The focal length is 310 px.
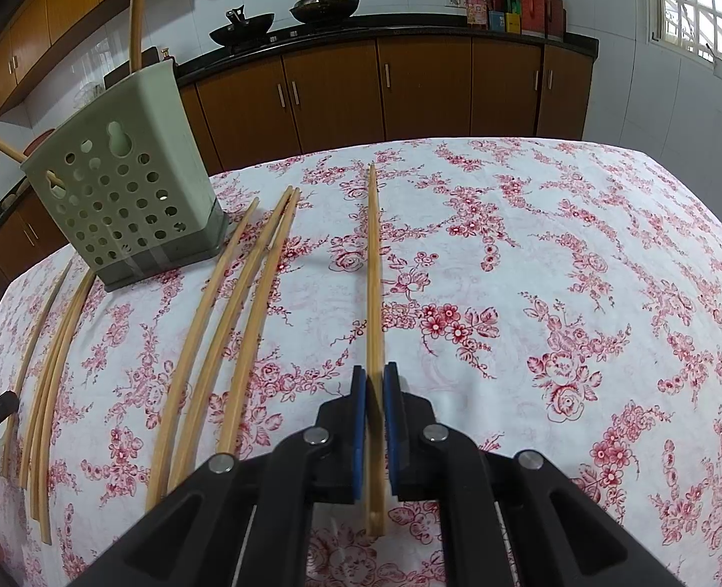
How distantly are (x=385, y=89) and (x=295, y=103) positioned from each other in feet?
1.239

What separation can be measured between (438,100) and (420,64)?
0.193 metres

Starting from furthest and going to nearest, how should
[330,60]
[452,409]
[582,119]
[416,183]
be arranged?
[582,119], [330,60], [416,183], [452,409]

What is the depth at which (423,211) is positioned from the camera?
210mm

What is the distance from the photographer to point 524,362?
0.125 metres

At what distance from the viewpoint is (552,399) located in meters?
0.110

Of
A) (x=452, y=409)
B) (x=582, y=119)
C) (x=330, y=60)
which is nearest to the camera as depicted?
(x=452, y=409)

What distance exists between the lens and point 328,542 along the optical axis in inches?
3.39

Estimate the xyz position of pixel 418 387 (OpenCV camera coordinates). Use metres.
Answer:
(0.024, 0.040, 0.125)

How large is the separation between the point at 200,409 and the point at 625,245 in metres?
0.296

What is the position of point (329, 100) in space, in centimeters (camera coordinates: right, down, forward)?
(-13.7, -80.4, 110.0)

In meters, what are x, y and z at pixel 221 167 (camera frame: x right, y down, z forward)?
(-0.646, -0.582, 1.233)

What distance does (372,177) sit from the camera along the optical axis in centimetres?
25.0

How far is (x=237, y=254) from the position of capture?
0.669 ft

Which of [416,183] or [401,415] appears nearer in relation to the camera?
[401,415]

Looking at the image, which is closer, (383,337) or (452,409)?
(452,409)

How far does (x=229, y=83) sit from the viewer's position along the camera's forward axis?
0.957m

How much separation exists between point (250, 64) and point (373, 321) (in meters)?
1.289

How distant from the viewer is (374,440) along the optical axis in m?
0.111

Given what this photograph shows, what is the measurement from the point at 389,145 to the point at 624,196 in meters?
0.254

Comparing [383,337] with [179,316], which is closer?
[383,337]

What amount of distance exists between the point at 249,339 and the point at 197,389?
0.123 ft

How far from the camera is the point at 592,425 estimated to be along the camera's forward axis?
9.7 centimetres
